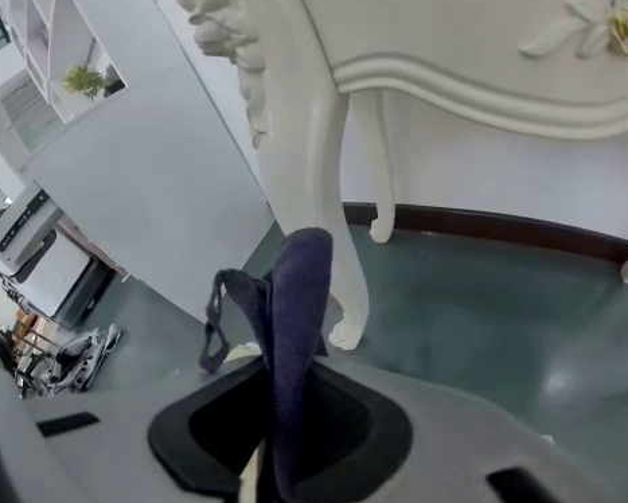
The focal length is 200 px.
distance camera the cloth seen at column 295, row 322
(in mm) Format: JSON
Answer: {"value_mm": 87}
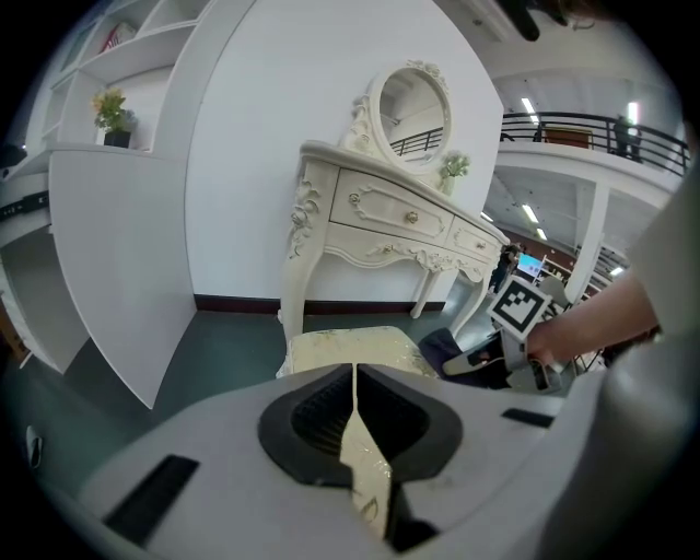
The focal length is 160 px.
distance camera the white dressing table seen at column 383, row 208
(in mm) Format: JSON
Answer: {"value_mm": 367}
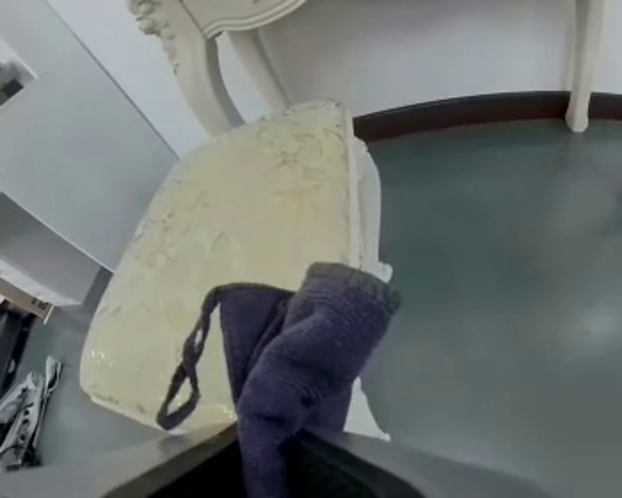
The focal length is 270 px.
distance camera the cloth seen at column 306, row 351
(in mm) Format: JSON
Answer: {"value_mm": 90}
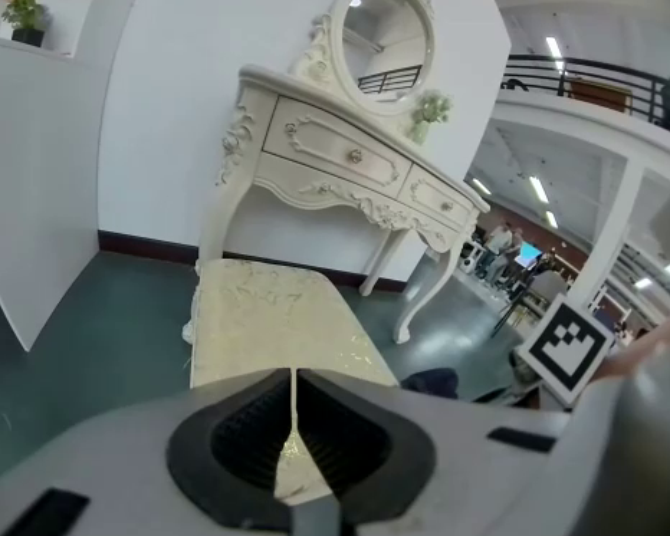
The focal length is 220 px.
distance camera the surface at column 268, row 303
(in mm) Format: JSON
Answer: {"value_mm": 291}
